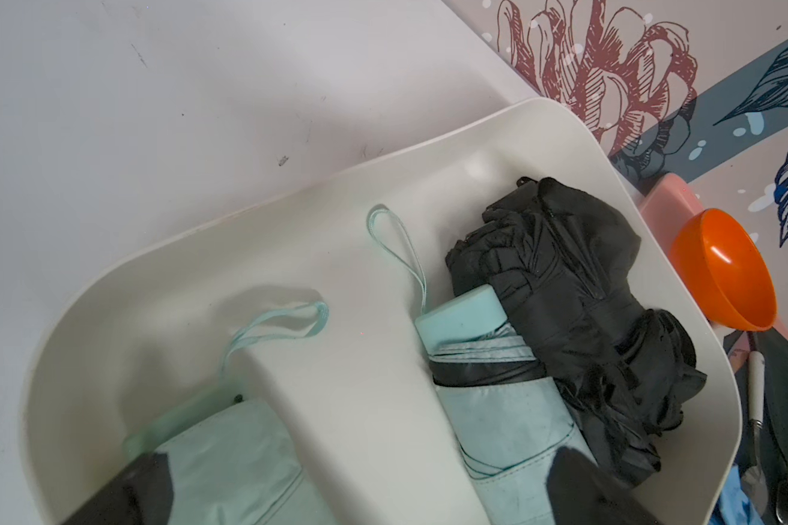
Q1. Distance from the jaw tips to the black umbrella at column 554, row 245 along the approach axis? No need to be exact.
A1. 0.17m.

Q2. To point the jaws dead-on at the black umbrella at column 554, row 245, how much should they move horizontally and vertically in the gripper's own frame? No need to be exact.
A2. Right by 0.13m, down by 0.04m.

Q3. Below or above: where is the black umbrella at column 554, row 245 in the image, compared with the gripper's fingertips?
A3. Above.

